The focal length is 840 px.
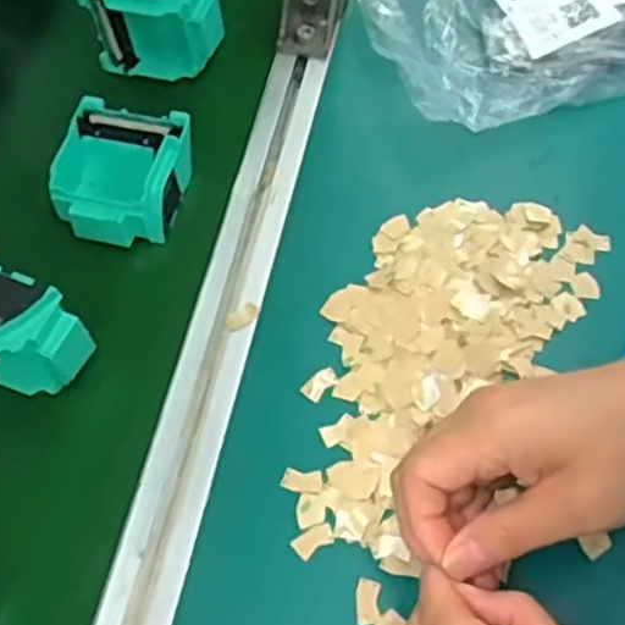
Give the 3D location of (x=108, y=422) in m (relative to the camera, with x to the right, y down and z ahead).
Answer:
(-0.116, 0.062, 0.478)

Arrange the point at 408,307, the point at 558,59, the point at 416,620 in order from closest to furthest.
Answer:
the point at 416,620
the point at 408,307
the point at 558,59

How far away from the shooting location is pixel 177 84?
56.5 centimetres

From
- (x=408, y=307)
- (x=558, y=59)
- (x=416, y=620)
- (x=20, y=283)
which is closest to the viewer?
(x=416, y=620)

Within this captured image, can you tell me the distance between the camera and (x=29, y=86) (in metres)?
0.577

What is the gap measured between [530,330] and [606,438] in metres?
0.137

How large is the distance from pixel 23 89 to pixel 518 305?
1.197ft

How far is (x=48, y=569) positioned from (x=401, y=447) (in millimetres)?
201

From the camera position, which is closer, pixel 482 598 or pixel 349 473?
pixel 482 598

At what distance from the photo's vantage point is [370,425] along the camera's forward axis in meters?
0.449

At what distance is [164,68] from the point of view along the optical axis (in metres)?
0.568

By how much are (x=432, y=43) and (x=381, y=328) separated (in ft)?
0.669

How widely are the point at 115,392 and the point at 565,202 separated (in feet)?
0.964

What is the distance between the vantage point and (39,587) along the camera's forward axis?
0.453 meters

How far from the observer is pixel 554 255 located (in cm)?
49.3

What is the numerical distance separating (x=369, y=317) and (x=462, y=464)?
14.8cm

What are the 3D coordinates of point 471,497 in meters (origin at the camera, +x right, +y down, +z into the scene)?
(0.069, 0.080, 0.374)

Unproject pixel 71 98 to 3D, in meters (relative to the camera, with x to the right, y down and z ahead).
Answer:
(-0.163, -0.145, 0.561)

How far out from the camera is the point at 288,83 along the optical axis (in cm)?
57.2

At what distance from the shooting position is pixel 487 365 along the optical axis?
18.09 inches

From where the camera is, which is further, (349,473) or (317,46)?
(317,46)

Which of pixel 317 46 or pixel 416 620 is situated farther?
pixel 317 46

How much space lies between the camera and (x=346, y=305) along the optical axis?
481 mm
